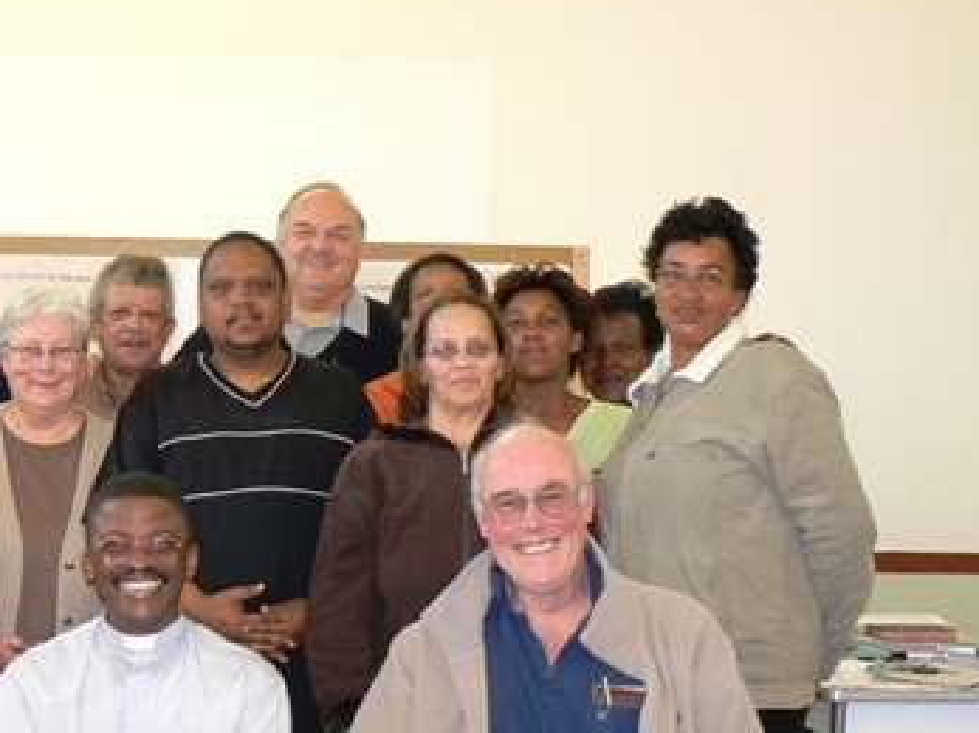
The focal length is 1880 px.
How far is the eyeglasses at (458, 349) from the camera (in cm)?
358.9
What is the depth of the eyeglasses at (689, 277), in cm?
348.4
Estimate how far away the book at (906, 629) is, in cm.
520.1
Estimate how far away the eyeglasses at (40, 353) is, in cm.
380.9
